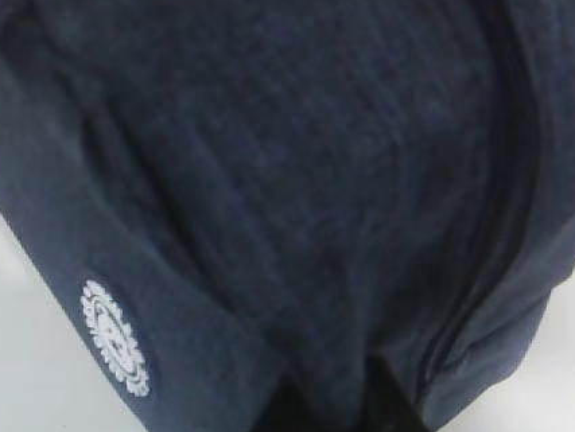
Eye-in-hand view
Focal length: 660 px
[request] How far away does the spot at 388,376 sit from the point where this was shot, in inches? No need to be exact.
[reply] 4 in
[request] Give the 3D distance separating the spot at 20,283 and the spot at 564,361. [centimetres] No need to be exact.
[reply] 22 cm
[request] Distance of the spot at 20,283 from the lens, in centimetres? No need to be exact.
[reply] 28 cm
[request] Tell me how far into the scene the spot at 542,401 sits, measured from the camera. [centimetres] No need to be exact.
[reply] 25 cm
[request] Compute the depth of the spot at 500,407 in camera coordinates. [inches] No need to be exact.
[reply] 10 in
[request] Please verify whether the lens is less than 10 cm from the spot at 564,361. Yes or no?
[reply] no
